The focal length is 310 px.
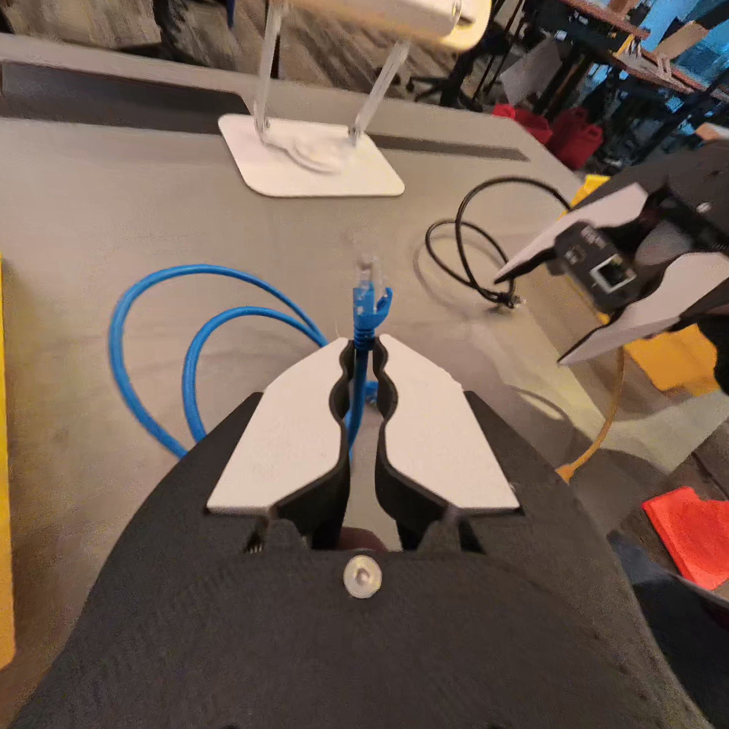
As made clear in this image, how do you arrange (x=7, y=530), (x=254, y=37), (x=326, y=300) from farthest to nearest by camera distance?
(x=254, y=37), (x=326, y=300), (x=7, y=530)

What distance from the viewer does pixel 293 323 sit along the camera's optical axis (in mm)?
253

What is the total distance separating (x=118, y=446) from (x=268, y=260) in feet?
0.664

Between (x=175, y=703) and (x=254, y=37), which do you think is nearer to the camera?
(x=175, y=703)

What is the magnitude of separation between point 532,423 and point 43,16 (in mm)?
2965

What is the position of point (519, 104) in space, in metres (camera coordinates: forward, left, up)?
(3.248, -1.647, 2.760)

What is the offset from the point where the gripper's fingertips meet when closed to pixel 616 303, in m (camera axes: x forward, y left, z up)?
(0.026, -0.139, 0.023)

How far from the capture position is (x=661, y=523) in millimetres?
1092

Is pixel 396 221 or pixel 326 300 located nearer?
pixel 326 300

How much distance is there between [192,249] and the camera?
0.287 meters

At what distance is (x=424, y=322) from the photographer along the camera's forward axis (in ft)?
1.075

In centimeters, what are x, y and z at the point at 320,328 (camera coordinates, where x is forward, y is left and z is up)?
(28.4, 4.1, 3.3)

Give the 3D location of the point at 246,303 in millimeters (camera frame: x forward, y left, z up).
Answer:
(275, 106, 55)

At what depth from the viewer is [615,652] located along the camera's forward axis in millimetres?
44

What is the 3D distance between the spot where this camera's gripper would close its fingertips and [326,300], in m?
0.173

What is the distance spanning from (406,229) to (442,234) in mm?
57

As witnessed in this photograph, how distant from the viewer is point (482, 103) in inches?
120.82

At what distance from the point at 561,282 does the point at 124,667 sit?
1.776 ft

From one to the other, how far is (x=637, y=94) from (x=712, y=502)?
3.464 meters

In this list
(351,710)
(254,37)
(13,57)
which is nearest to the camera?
(351,710)

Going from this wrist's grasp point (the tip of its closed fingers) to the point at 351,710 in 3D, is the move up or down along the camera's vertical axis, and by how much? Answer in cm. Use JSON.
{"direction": "down", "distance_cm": 5.2}

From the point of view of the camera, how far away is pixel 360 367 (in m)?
0.139

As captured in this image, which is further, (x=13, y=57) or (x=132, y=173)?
(x=13, y=57)

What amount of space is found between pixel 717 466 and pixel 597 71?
136.24 inches

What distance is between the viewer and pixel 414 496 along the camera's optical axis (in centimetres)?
6.6

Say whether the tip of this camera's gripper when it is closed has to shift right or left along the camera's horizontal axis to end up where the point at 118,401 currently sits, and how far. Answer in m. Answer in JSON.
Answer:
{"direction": "left", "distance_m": 0.166}

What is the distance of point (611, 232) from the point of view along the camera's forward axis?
0.208 metres
